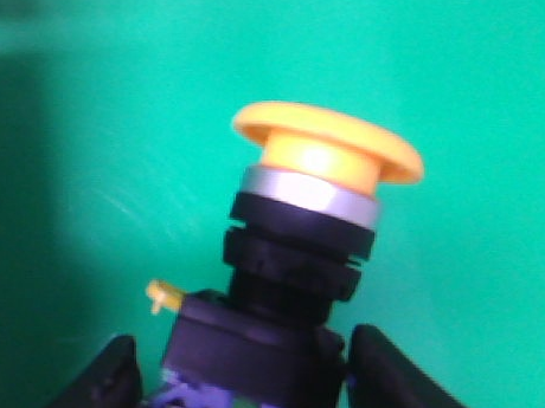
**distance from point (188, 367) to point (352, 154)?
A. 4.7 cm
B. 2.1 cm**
A

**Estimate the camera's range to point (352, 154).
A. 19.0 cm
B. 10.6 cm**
B

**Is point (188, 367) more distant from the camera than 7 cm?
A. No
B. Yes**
B

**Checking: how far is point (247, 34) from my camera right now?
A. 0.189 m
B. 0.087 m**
A

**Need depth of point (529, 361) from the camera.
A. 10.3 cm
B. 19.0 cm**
B

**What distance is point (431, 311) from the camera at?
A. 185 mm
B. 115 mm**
A

